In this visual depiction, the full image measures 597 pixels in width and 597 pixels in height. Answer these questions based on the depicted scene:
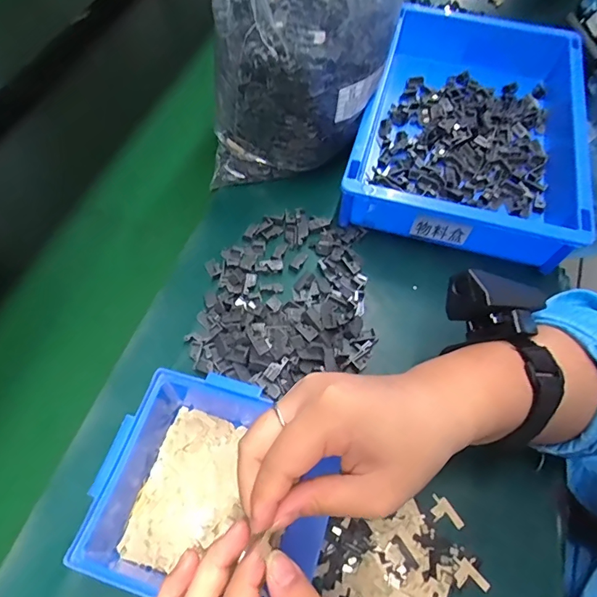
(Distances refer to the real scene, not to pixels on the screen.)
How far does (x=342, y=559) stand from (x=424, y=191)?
0.335 meters

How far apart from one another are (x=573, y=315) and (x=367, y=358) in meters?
0.152

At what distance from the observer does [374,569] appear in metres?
0.290

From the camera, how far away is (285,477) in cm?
20.0

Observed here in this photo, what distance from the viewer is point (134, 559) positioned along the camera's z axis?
0.285 meters

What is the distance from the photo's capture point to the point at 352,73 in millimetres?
374

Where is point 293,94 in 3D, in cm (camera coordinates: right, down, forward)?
(-0.4, -16.8, 36.2)

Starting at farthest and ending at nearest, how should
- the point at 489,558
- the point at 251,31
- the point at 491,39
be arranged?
the point at 491,39, the point at 251,31, the point at 489,558

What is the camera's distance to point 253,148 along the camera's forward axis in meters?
0.439

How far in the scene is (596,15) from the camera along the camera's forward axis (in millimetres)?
556

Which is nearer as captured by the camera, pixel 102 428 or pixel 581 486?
pixel 102 428

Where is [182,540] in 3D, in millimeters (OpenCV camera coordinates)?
(-77, 161, 288)

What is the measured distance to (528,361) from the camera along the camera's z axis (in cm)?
26.9

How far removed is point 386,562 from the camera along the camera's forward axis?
0.293 meters

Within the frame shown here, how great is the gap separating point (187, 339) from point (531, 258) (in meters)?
0.316

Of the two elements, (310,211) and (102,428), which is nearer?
(102,428)

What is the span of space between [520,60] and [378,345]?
0.400 metres

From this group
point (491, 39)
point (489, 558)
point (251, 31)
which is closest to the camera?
point (489, 558)

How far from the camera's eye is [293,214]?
0.439m

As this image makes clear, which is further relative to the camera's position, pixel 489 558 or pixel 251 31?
pixel 251 31

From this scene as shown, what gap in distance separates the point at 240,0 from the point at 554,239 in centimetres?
32.3

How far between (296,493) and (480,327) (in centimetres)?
16.6

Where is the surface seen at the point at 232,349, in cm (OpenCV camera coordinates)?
(-5.4, 4.2, 35.4)
